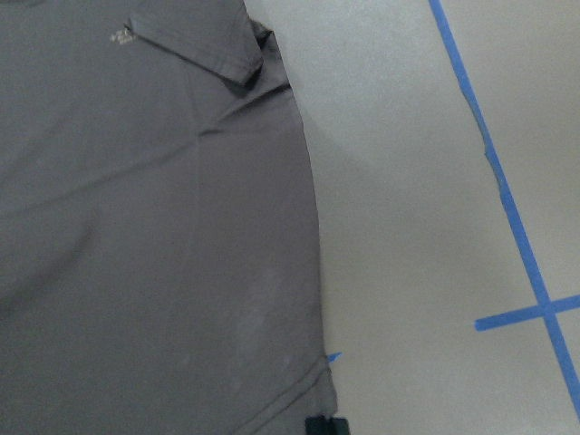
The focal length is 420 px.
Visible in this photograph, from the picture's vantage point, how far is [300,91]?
41.5 cm

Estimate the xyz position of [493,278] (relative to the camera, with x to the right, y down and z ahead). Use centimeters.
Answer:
(17.0, 5.3, 35.2)

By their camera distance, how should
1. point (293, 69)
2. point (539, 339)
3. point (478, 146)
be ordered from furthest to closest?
point (293, 69)
point (478, 146)
point (539, 339)

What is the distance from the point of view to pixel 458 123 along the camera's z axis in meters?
0.383

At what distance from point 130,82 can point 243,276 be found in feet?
0.744

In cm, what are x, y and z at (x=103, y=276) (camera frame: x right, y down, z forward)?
(-17.2, 5.6, 38.5)

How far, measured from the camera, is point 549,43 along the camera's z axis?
1.251 ft

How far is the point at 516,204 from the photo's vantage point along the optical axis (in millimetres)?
360

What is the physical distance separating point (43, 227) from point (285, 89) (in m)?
0.266

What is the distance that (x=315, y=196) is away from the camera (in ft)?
1.286

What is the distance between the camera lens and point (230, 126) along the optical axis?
408 millimetres

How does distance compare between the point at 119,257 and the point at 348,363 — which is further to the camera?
the point at 119,257

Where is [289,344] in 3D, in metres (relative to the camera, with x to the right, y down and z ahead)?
(-0.001, 0.112, 0.364)

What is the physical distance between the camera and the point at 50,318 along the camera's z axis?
1.250 feet

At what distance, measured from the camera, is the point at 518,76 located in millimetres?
381

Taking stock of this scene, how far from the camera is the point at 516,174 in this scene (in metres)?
0.365

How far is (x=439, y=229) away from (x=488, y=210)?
0.145 ft

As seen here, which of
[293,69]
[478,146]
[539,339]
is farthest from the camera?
[293,69]

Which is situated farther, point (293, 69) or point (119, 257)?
point (293, 69)

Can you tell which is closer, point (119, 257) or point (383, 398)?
point (383, 398)

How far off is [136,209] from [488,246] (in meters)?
0.318

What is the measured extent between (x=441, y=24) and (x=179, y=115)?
0.267 metres

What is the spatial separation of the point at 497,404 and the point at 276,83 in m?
0.345
